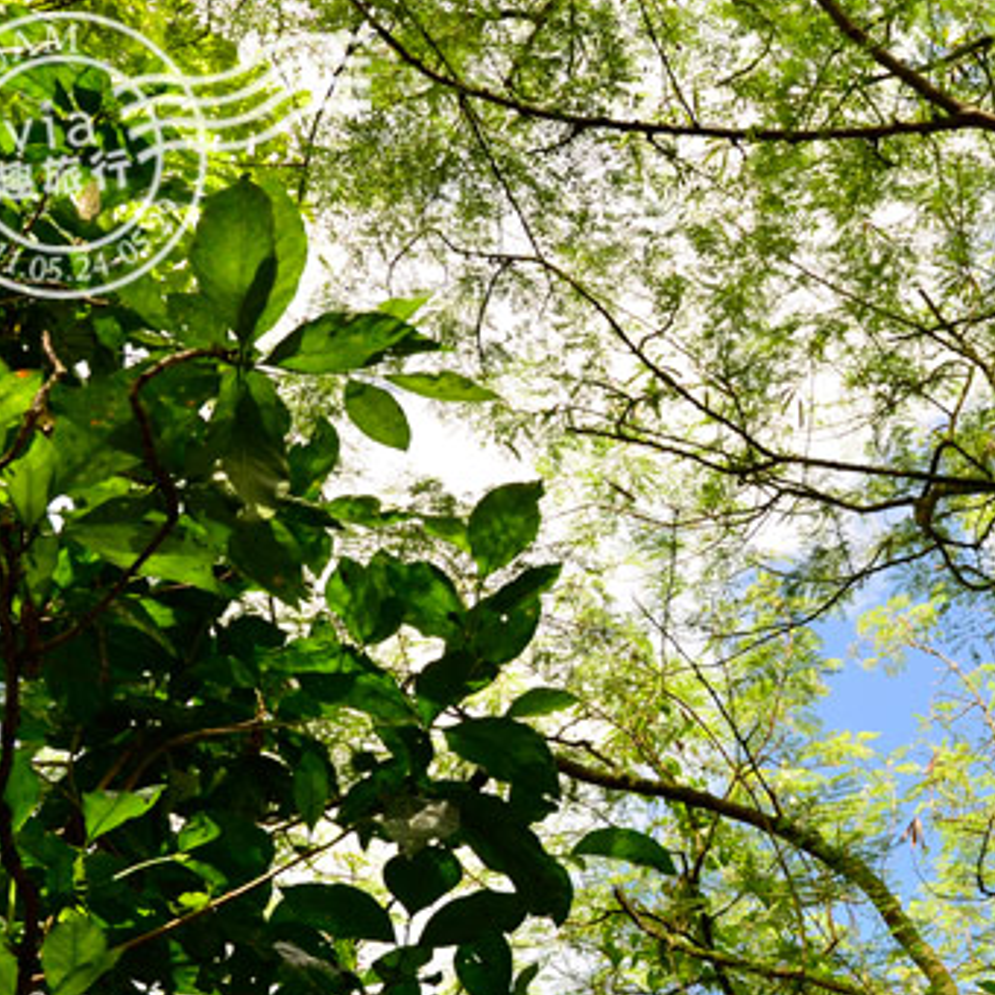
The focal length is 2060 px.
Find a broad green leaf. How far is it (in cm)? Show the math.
Pixel: (346, 343)
Edges: (270, 352), (437, 343)
Size in the image = sqrt((437 - 270)^2 + (352 - 343)^2) = 167 px
True size: about 11.0 cm
Distance = focal length * true size / size in the image = 2060 * 11.0 / 167 = 135.7 cm
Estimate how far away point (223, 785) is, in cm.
170.0
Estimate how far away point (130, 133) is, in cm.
193.3
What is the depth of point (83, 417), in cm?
134.1
